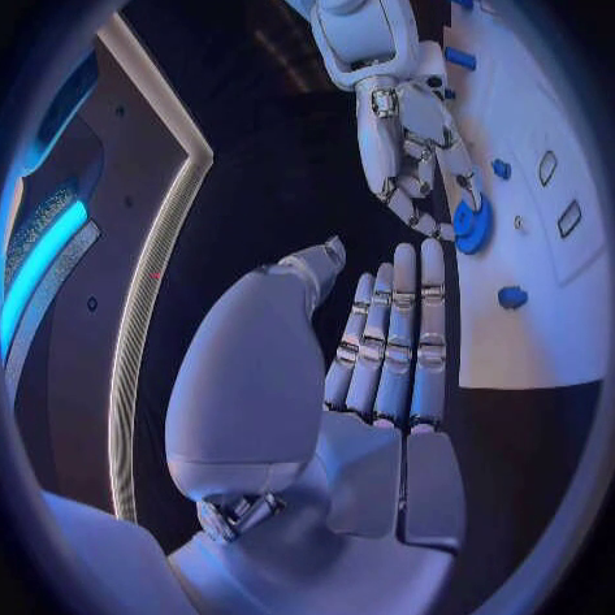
Q1. Which sits in front relative to the camera, the spot at pixel (281, 128) or the spot at pixel (302, 228)?
A1. spot at pixel (302, 228)

Q2. From the viewpoint of this shot, is the spot at pixel (221, 144) under 2 m away?
A2. yes

Q3. How far is the spot at pixel (242, 268) from the spot at pixel (221, 144)? Measure in meters.
A3. 1.315

Q4. Which is more close to camera, the spot at pixel (246, 118) or the spot at pixel (242, 268)?
A4. spot at pixel (242, 268)

Q5. Give me the range from the camera to the spot at pixel (363, 211). Measure in meters.
A5. 0.631

